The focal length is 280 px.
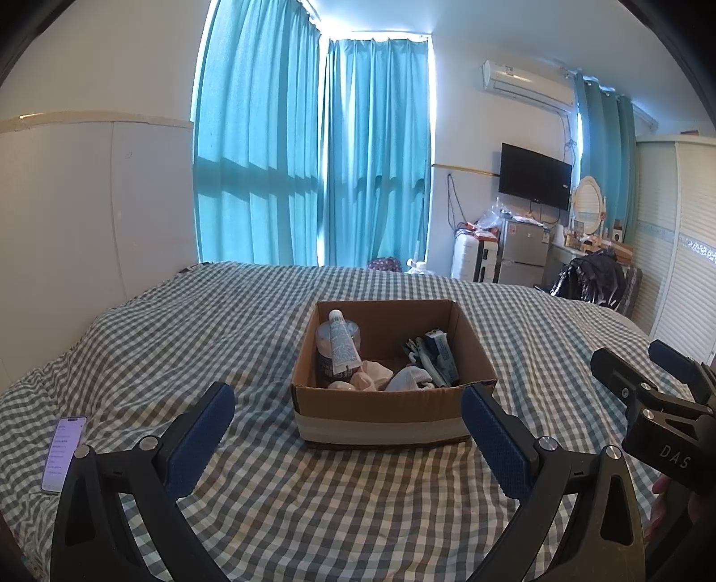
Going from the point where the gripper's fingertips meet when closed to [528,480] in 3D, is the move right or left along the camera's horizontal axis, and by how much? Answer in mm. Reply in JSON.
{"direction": "right", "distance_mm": 52}

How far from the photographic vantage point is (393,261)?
2404 millimetres

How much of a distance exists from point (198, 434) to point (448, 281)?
0.702 meters

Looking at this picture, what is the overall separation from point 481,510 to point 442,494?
0.161 feet

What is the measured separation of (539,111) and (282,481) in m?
2.890

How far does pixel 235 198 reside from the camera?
109.6cm

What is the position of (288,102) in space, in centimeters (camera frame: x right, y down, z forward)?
(-35.6, -122.4, 129.4)

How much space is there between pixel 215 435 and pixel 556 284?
1614 millimetres

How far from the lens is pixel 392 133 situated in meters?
2.016

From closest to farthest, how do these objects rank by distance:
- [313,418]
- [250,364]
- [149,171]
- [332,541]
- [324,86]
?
[332,541]
[313,418]
[250,364]
[149,171]
[324,86]

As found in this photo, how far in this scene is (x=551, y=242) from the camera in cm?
185.5

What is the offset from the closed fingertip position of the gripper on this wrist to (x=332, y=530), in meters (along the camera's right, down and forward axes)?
(-0.014, 0.173, 0.063)

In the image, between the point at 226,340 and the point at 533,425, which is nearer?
the point at 533,425

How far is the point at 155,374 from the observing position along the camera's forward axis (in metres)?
0.366

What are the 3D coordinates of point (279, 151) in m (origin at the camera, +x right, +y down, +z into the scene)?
(-0.389, -0.879, 1.347)

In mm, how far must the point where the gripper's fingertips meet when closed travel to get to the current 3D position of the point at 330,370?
264

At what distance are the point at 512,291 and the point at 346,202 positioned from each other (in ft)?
6.375

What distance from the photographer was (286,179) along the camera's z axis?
1497 millimetres

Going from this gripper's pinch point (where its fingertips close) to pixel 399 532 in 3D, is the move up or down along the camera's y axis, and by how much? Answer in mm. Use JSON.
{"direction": "down", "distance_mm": 176}

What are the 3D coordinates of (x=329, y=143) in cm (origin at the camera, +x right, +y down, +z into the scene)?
(-15.7, -140.5, 208.2)

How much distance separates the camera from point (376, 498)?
0.237 m

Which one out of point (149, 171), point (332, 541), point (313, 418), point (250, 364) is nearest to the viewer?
point (332, 541)

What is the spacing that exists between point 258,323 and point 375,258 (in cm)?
209.1

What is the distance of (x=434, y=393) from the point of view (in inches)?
9.84

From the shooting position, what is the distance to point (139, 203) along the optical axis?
537mm

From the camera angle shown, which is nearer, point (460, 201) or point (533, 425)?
point (533, 425)

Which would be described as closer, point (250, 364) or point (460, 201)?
point (250, 364)
